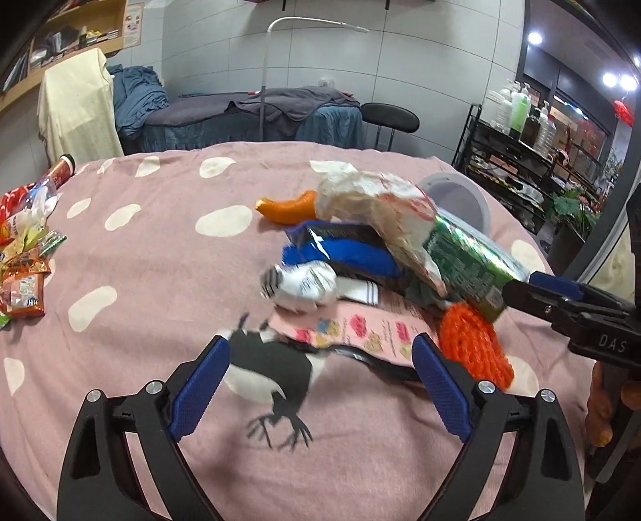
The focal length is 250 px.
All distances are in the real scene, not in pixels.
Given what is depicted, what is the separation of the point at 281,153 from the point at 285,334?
0.35 metres

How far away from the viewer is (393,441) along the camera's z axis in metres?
0.11

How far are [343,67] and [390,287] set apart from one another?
1456mm

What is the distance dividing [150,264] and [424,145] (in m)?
1.38

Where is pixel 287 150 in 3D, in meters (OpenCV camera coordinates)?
(-0.062, -0.211, 0.399)

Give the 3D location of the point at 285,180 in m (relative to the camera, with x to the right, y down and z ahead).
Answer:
(-0.050, -0.121, 0.321)

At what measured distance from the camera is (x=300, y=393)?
0.428ft

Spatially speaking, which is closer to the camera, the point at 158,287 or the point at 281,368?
the point at 281,368

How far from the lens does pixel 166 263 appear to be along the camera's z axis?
212 mm

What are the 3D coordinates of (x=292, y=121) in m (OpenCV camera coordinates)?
(-0.103, -0.526, 0.758)

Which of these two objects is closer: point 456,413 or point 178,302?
point 456,413

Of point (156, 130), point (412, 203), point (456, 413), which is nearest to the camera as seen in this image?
point (456, 413)

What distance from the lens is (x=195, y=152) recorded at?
0.43 meters

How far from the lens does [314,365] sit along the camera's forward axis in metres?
0.14

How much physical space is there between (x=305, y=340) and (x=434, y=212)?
118 millimetres

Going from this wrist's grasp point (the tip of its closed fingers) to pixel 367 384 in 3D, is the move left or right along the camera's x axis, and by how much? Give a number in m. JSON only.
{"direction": "right", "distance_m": 0.027}

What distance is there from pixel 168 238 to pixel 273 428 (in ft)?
0.76

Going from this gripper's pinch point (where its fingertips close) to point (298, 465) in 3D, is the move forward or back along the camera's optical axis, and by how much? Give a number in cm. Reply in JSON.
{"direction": "back", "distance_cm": 2.9}

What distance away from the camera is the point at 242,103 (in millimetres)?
746

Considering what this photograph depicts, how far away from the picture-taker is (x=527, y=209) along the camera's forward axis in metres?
0.57

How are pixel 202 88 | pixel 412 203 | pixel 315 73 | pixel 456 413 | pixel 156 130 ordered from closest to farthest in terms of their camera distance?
pixel 456 413
pixel 412 203
pixel 156 130
pixel 315 73
pixel 202 88

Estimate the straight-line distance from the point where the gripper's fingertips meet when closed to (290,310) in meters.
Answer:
0.03

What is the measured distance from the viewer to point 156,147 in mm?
1099

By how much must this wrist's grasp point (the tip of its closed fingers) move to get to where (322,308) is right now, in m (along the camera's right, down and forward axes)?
(0.001, -0.009, 0.028)

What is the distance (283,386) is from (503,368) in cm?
15.5

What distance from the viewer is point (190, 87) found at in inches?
61.01

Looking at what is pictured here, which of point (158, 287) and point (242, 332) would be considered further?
point (158, 287)
